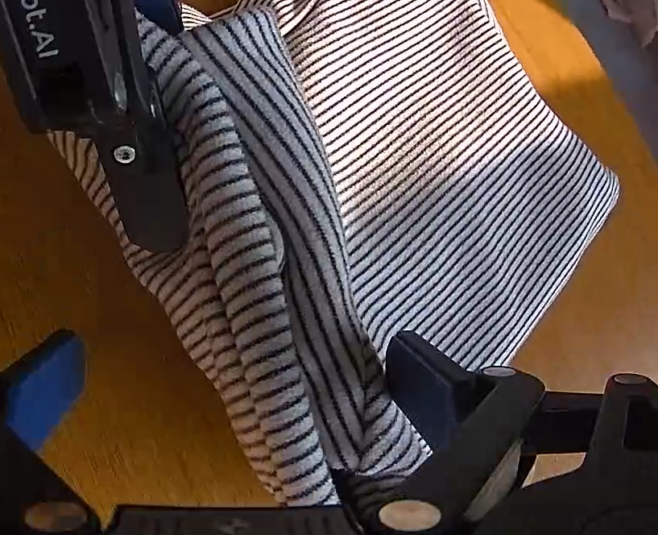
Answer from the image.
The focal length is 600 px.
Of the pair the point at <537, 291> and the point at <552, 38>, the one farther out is the point at <552, 38>.
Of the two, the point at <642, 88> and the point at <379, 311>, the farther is the point at <642, 88>.
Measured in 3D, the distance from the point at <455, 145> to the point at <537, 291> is 8.3 centimeters.
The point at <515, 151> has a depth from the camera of 30.0 centimeters.
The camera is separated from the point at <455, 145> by 28.5 centimeters.
